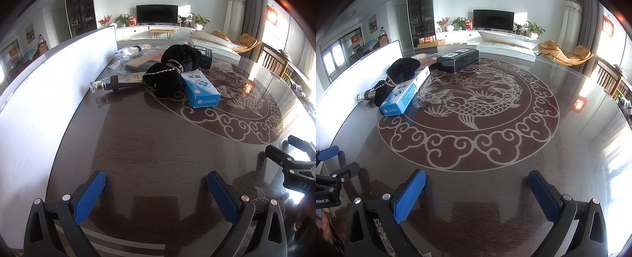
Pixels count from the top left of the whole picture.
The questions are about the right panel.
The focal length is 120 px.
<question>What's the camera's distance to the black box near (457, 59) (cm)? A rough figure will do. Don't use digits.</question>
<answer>twenty-two centimetres</answer>
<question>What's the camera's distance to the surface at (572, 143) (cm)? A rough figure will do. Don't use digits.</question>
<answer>fourteen centimetres</answer>
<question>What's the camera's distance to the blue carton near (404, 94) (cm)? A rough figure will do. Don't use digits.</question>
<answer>sixteen centimetres</answer>
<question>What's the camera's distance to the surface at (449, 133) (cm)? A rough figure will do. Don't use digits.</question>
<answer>fifteen centimetres</answer>
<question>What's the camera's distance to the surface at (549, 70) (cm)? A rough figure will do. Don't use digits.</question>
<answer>twenty-nine centimetres</answer>
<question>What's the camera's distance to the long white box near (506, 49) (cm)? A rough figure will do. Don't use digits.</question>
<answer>thirty-two centimetres</answer>
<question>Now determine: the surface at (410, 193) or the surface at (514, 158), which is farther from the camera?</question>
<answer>the surface at (514, 158)</answer>
